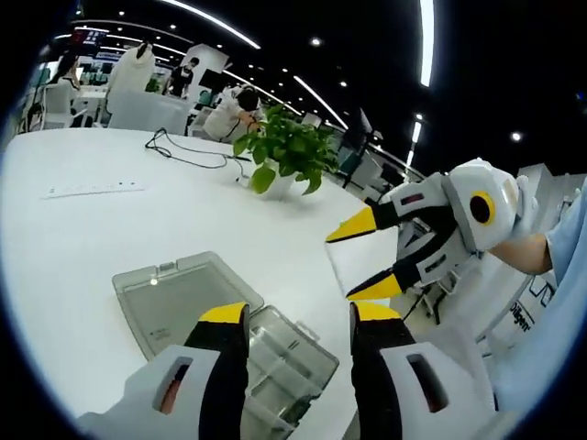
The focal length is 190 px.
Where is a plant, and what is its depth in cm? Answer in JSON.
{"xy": [298, 147], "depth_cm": 56.1}
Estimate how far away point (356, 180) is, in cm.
528.7
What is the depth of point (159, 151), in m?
0.519
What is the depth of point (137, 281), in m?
0.158
